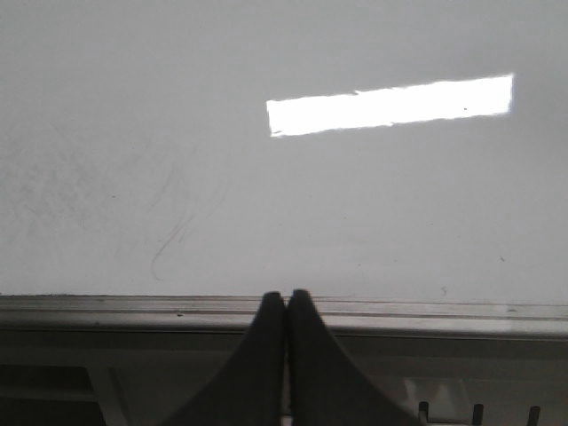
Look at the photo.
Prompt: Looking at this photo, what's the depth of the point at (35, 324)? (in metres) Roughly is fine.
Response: The point at (35, 324) lies at roughly 0.29 metres from the camera.

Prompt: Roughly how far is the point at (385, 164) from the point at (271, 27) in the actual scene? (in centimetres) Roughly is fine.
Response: The estimated distance from the point at (271, 27) to the point at (385, 164) is 13 centimetres.

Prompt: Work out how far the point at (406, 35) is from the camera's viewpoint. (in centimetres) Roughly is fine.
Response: Seen from the camera, the point at (406, 35) lies at a depth of 30 centimetres.

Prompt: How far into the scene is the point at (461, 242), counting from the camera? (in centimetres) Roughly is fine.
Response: The depth of the point at (461, 242) is 26 centimetres.

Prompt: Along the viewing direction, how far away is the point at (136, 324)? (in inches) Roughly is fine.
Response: The distance from the camera to the point at (136, 324) is 11 inches.

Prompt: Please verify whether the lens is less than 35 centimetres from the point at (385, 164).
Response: Yes

